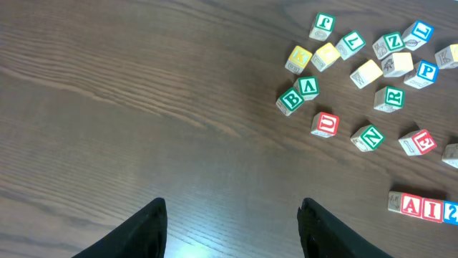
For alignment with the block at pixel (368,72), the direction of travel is right.
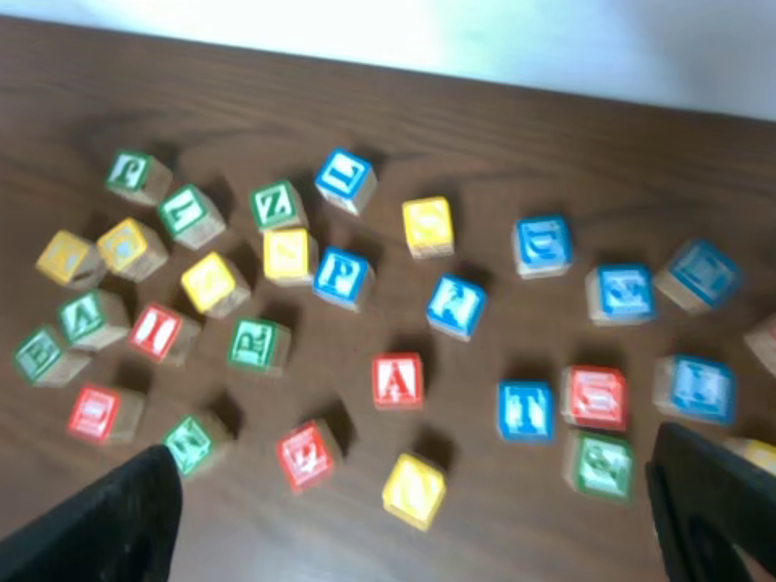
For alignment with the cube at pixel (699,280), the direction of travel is right.
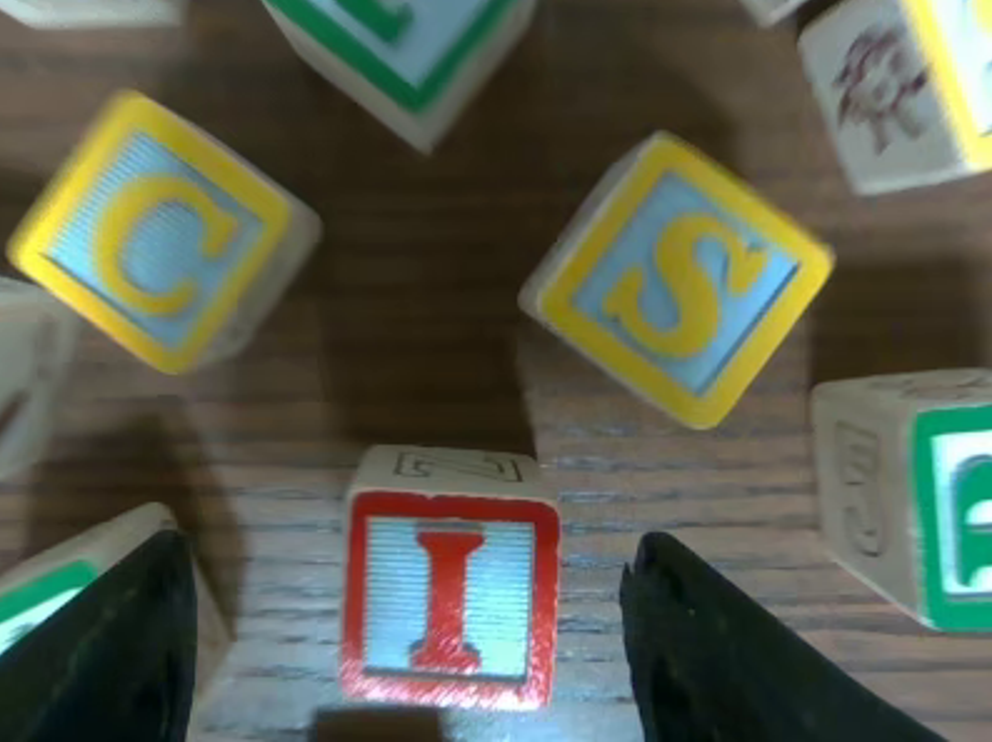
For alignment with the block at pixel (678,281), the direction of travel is right.
